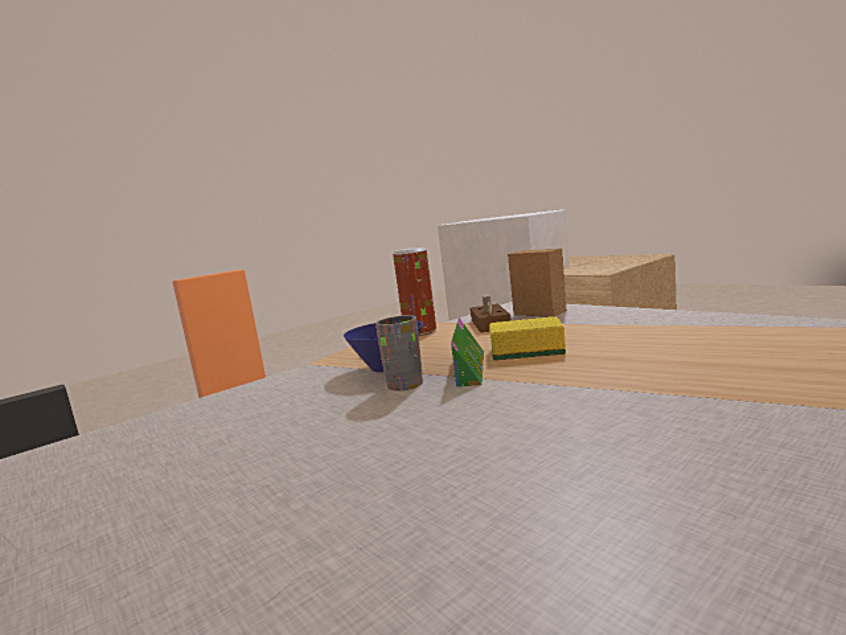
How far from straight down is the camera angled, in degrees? Approximately 79°
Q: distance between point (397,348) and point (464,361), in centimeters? Approximately 7 cm
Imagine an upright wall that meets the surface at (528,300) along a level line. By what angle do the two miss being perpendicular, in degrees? Approximately 90°
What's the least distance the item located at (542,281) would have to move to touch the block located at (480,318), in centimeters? Approximately 2 cm
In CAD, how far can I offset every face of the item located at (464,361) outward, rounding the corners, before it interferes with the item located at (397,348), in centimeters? Approximately 4 cm
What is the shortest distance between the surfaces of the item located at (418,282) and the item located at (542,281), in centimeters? Approximately 14 cm
